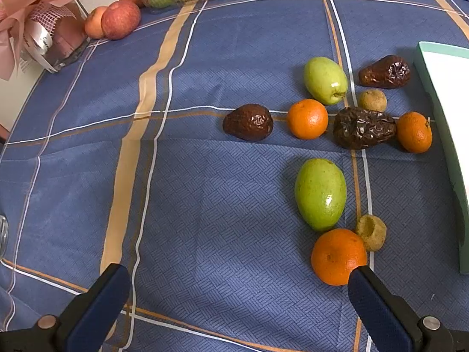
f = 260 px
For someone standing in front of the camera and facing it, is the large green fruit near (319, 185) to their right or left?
left
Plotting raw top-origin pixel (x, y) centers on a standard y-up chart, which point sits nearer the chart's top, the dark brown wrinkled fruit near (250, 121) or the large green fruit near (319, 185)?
the large green fruit
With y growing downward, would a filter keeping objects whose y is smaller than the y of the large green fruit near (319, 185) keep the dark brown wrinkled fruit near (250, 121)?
yes
